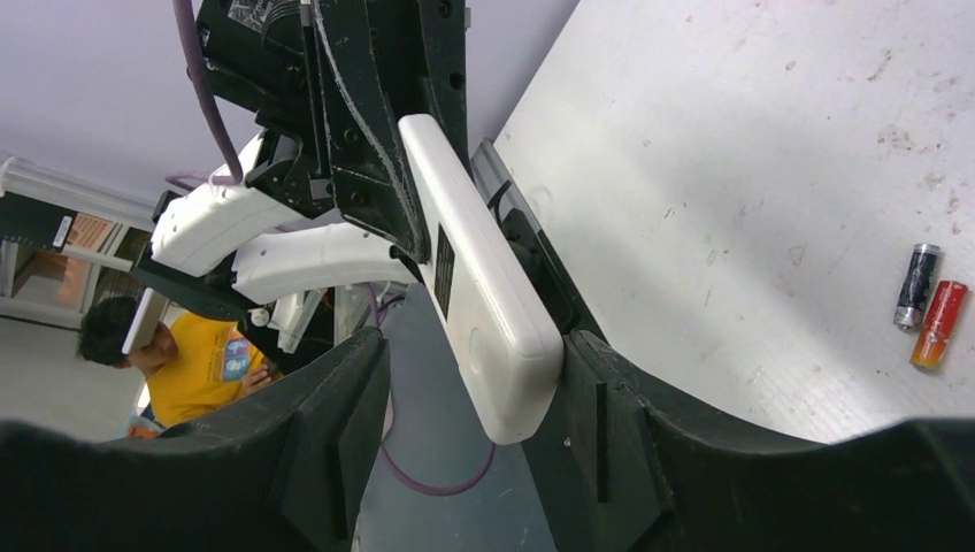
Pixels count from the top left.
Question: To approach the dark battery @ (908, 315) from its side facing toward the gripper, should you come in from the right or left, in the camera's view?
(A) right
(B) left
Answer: (B)

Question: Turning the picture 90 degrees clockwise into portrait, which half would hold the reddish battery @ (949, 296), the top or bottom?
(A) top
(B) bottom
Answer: (B)

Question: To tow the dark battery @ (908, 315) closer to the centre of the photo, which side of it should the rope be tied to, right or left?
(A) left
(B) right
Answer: (A)

